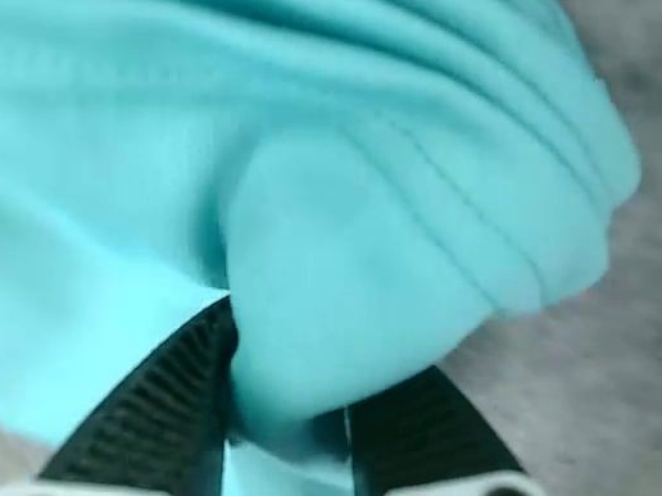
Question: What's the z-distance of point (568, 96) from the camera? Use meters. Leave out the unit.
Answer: 0.109

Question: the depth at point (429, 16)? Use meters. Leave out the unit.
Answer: 0.107

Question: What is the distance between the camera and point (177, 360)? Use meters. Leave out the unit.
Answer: 0.108

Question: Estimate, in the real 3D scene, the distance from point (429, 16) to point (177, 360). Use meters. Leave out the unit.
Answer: 0.079

